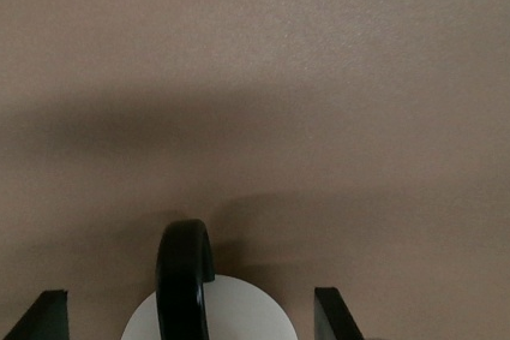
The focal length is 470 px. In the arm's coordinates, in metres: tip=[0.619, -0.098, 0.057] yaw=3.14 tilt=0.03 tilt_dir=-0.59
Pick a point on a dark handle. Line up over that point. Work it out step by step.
Dark handle: pixel (185, 256)
Going straight down, the gripper lands at: (190, 300)
Offset right in the image ≈ -0.002 m
Offset up in the image ≈ 0.015 m
Image right, in the arm's axes = (cos(yaw), sin(yaw)) = (cos(3.14), sin(3.14)) = (-1.000, 0.002)
Image up, in the arm's axes = (-sin(yaw), cos(yaw)) = (-0.002, -1.000)
Move = offset right × image right + offset up × image up = -0.002 × (-1.000, 0.002) + 0.015 × (-0.002, -1.000) = (0.002, -0.015) m
New position = tip + move = (0.619, -0.098) + (0.002, -0.015) = (0.621, -0.113) m
Length of the move = √(0.002² + (-0.015)²) = 0.015 m
Lined up before moving (within 0.02 m)? 0.015 < 0.02, so yes
